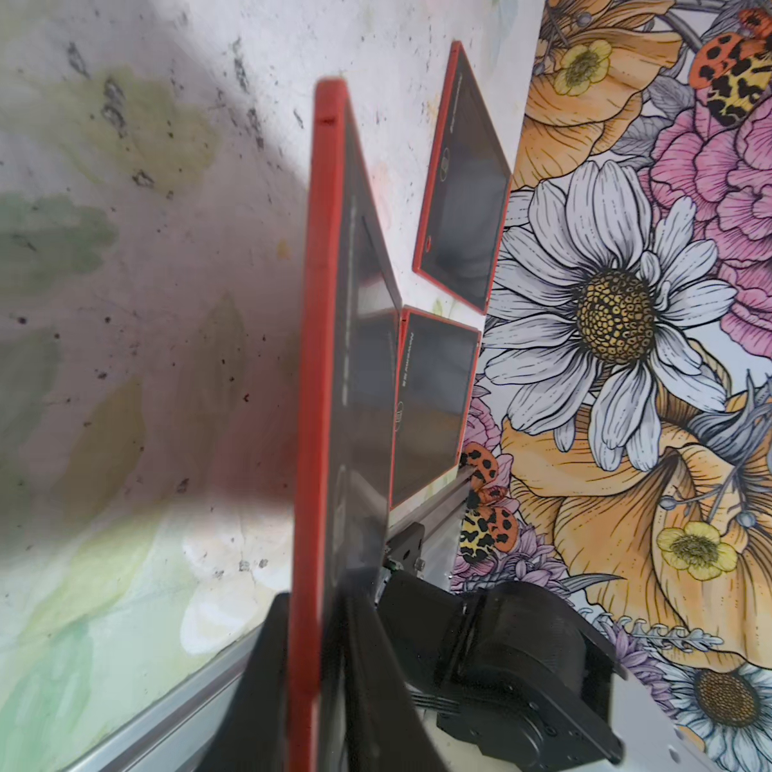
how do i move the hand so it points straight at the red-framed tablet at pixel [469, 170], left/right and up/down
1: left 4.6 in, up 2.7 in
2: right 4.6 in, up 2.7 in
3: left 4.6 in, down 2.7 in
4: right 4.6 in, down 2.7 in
2
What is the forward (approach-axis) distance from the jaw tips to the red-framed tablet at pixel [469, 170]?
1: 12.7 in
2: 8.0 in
1
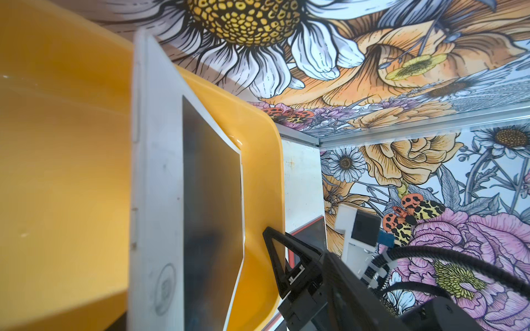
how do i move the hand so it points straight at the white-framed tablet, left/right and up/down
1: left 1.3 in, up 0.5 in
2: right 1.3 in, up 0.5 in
1
